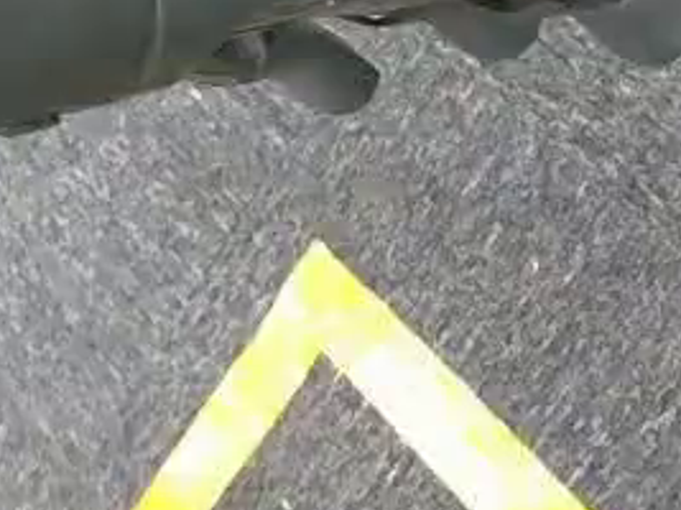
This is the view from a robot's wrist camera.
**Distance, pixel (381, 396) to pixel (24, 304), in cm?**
38 cm

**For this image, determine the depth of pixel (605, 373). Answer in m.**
0.64 m

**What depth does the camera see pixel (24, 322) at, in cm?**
97 cm

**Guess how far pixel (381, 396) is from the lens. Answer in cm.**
74 cm

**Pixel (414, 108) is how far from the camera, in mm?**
749 mm

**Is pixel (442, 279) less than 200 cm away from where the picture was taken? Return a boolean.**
True

